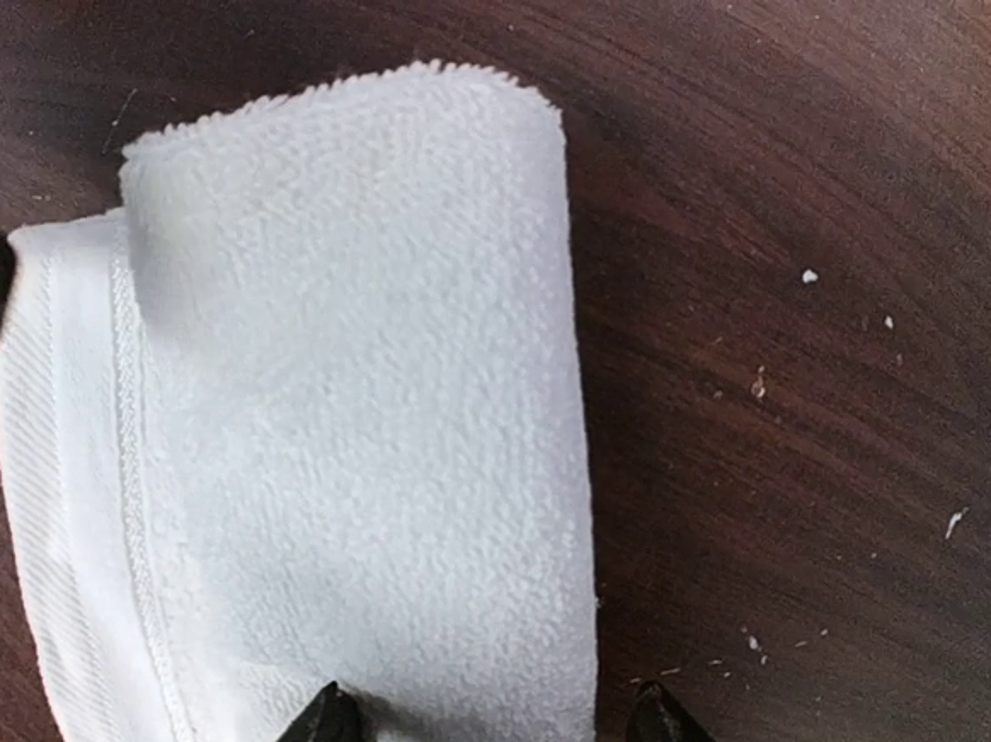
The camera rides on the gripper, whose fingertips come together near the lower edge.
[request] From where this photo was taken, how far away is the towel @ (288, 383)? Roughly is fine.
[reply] 0.08 m
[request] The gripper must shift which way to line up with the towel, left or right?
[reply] left
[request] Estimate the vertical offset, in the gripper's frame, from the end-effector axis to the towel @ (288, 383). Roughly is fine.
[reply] up: 0.06 m
